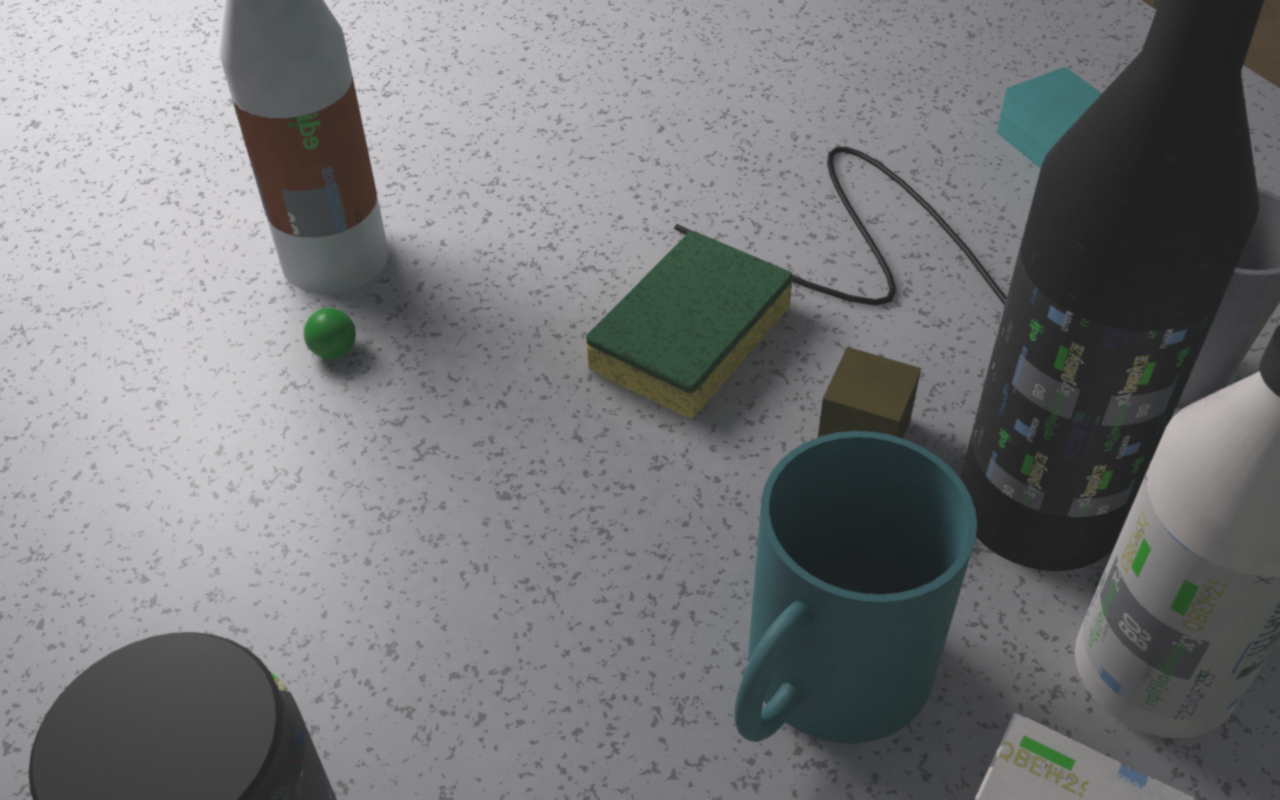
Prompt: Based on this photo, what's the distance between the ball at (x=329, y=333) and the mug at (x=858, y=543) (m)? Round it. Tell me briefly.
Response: Straight line: 0.29 m.

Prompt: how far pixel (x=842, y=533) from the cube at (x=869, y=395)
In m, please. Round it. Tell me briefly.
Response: It's about 0.08 m.

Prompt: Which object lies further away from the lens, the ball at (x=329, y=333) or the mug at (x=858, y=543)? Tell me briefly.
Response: The ball is the more distant one.

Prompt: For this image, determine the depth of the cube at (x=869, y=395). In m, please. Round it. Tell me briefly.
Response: Close to 0.61 m.

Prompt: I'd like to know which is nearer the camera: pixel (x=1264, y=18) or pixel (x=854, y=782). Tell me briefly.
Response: Pixel (x=854, y=782) is nearer.

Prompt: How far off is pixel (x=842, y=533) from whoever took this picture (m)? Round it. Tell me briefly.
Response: That's 0.55 m.

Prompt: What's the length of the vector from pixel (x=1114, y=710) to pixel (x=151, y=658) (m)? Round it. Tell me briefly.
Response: I'd say 0.37 m.

